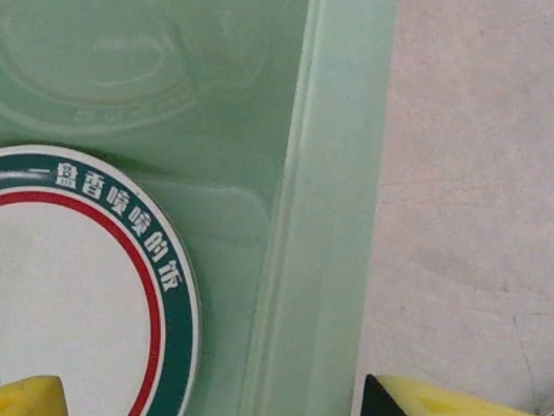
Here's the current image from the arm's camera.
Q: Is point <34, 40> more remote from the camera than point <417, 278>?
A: no
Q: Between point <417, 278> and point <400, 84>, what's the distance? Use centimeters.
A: 10.0 centimeters
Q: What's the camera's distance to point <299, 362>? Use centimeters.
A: 7.9 centimeters
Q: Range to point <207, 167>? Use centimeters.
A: 26.3 centimeters
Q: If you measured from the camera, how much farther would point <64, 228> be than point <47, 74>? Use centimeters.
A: 5.1 centimeters
